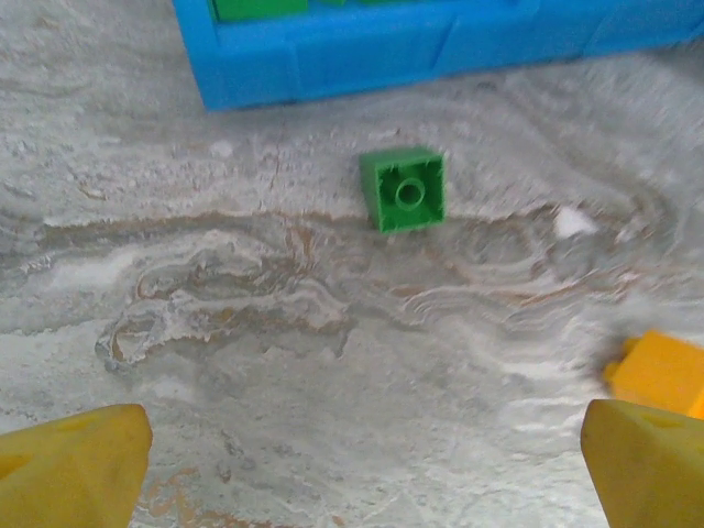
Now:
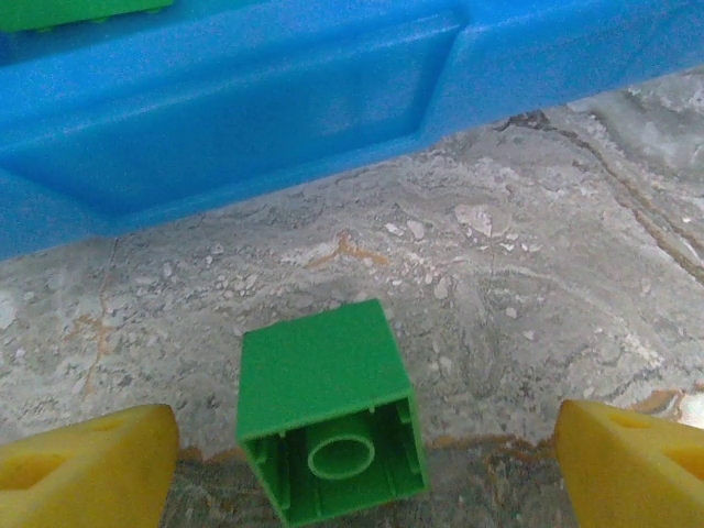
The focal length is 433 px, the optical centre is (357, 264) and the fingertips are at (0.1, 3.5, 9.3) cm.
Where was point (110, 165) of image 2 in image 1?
[319, 59]
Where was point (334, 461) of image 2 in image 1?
[405, 199]
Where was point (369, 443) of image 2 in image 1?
[421, 188]
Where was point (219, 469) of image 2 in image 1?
[339, 224]
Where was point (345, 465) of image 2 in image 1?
[410, 201]
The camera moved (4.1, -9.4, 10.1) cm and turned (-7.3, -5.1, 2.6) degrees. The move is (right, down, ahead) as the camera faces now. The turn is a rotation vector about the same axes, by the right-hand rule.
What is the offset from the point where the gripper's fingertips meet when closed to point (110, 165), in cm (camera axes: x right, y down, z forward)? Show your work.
Match in image 1: (319, 59)
Lens distortion: small
With the camera's turn undone = (319, 59) rotated by (7.3, 5.1, -2.6) degrees = (345, -11)
Shift in x = 345 - 110 = 235 px
Pixels from centre = 345 - 357 = -12 px
Depth = (focal length · move right - pixels from centre · move ahead) / shift = (433 · 4.1 - (-12) · 10.1) / 235 = (1775.3 - (-121.2)) / 235 = 1896.5 / 235 = 8.1 cm
Right of the camera = (x - centre x) · depth / focal length = (110 - 357) · 8.1 / 433 = -4.6 cm
Down from the camera = (y - centre y) · depth / focal length = (165 - 264) · 8.1 / 433 = -1.9 cm
Offset = (right, down, depth) - fingertips = (-4.6, -1.9, 8.1) - (0.1, 3.5, 9.3) = (-4.7, -5.4, -1.2) cm
If I closed now, would that point be between the fingertips? no
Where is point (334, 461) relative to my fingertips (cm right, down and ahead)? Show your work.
Match in image 1: (405, 199)
Lens distortion: small
With the camera's turn undone = (405, 199) rotated by (7.3, 5.1, -2.6) degrees = (442, 137)
Shift in y = 137 - 461 = -324 px
Pixels from centre = 137 - 264 = -127 px
Depth = (focal length · move down - pixels from centre · move ahead) / shift = (433 · (-9.4) - (-127) · 10.1) / (-324) = (-4070.2 - (-1282.7)) / (-324) = -2787.5 / (-324) = 8.6 cm
Right of the camera = (x - centre x) · depth / focal length = (334 - 357) · 8.6 / 433 = -0.5 cm
Down from the camera = (y - centre y) · depth / focal length = (461 - 264) · 8.6 / 433 = 3.9 cm
Offset = (right, down, depth) - fingertips = (-0.5, 3.9, 8.6) - (0.1, 3.5, 9.3) = (-0.6, 0.4, -0.7) cm
If I closed now, would that point be between the fingertips? yes
